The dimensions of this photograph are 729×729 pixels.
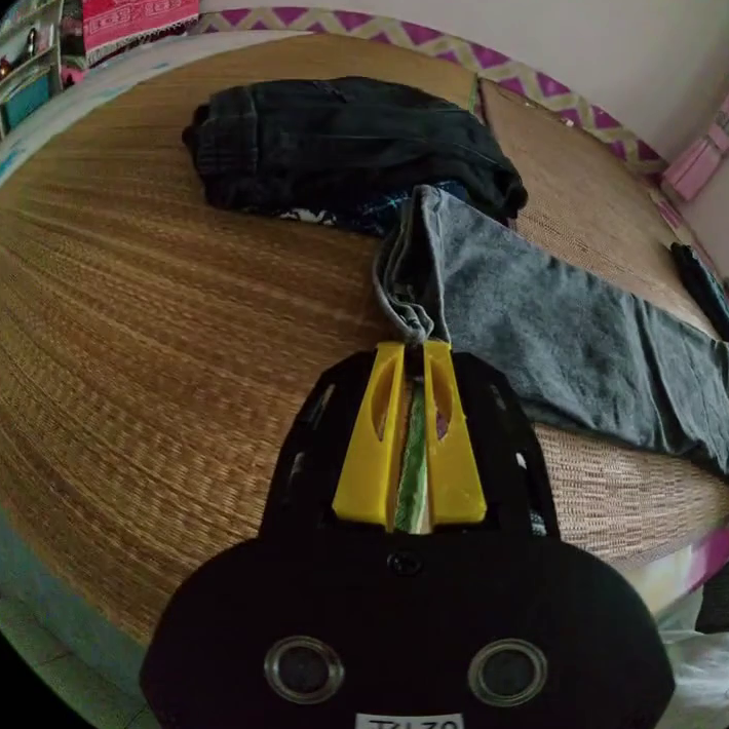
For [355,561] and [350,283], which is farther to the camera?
[350,283]

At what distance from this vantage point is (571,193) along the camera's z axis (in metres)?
0.456

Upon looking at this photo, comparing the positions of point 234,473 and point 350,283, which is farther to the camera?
point 350,283

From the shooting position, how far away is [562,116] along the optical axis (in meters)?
1.012

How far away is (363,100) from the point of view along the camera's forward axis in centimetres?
26.0

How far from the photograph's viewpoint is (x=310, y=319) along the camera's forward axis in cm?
22.6

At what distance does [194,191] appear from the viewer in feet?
0.880

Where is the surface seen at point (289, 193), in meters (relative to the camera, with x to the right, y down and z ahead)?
(-0.076, -0.155, 0.240)

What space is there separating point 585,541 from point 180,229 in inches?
19.00

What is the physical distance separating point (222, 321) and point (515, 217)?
1.222 ft

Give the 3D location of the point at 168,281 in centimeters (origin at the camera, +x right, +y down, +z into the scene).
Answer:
(-17.5, -6.7, 22.2)

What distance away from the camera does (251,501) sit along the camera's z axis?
0.172m

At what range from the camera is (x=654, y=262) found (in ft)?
1.418

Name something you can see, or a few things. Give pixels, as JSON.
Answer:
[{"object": "gray denim pants", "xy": [575, 341]}, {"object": "woven straw mat", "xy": [125, 332]}]

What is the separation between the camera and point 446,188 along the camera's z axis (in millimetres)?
258

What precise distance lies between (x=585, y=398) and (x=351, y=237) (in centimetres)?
28.1

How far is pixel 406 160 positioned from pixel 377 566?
1.011ft

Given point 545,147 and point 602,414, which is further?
point 545,147
